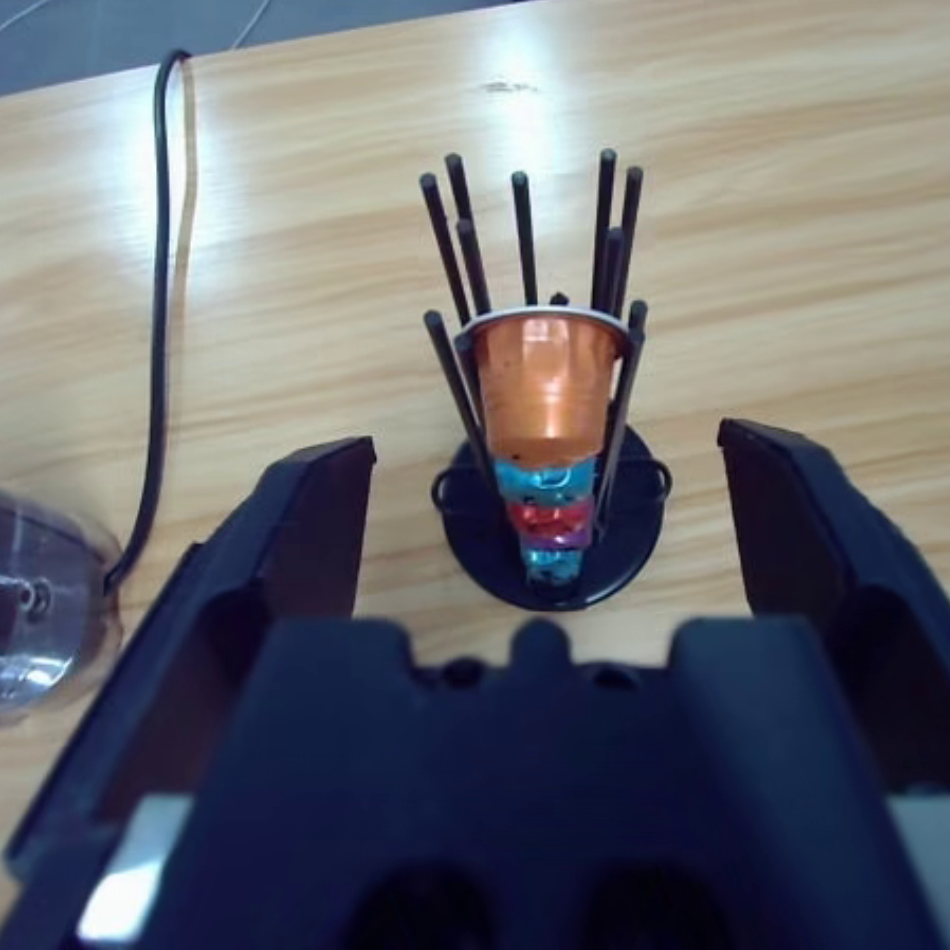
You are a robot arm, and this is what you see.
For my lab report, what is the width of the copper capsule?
roughly 0.026m

